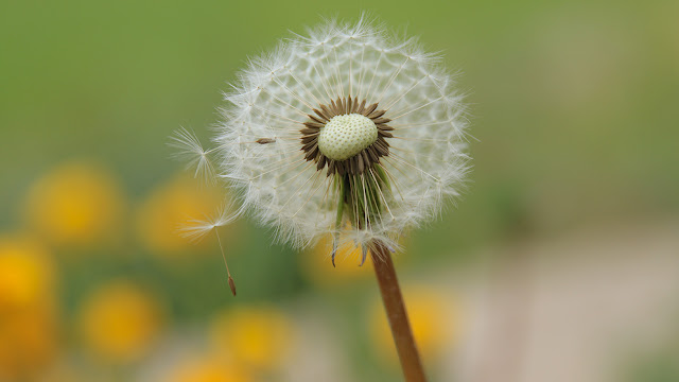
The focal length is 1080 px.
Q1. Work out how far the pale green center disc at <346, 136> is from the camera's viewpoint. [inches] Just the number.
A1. 7

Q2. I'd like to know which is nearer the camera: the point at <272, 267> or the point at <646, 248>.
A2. point at <272, 267>

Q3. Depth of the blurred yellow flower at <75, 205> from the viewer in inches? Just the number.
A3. 17

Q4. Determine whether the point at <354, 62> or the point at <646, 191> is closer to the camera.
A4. point at <354, 62>

